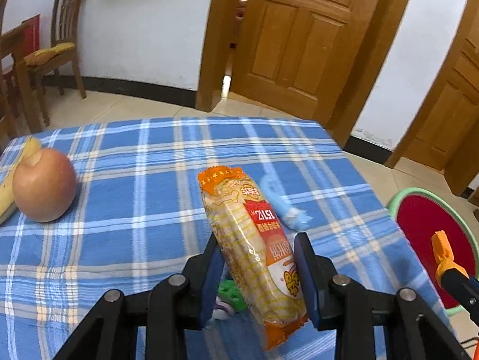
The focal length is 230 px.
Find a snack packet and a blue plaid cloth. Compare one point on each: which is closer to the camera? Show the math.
Snack packet: at (256, 247), depth ~ 9.5 cm
Blue plaid cloth: at (132, 227), depth ~ 17.5 cm
Depths: 9.5 < 17.5
Closer to the camera: snack packet
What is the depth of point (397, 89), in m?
1.052
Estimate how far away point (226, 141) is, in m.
0.291
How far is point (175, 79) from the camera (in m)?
1.224
